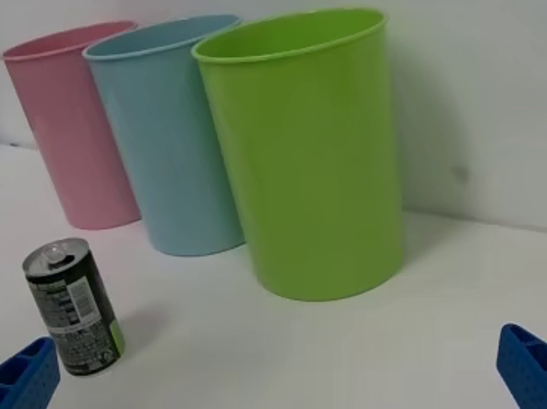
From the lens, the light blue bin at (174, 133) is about 56.6 cm away.
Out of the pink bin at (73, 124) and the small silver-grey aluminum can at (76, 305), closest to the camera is the small silver-grey aluminum can.
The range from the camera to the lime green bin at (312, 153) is 45.7 cm.
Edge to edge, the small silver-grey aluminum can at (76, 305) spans 5.1 cm.
